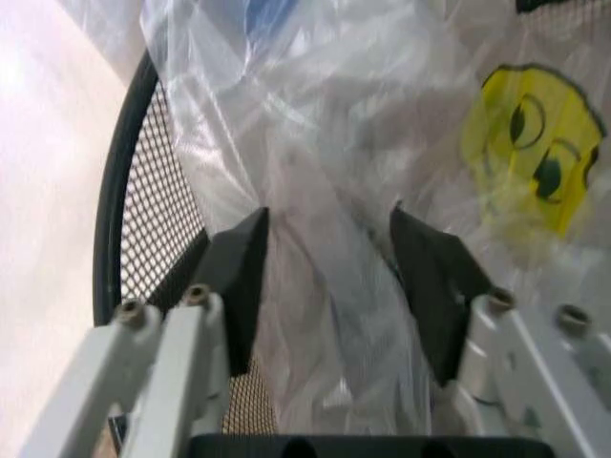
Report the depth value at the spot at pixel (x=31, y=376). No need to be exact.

~43 centimeters

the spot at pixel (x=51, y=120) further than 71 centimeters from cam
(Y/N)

N

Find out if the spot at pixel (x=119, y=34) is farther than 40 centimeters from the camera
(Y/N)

N

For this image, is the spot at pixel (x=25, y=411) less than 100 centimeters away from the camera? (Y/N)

Y

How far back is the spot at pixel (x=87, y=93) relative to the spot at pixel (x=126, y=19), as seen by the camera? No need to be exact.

~7 centimeters

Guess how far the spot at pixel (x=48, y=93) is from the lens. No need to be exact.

~30 centimeters

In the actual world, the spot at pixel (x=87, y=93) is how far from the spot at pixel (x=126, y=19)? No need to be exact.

~11 centimeters

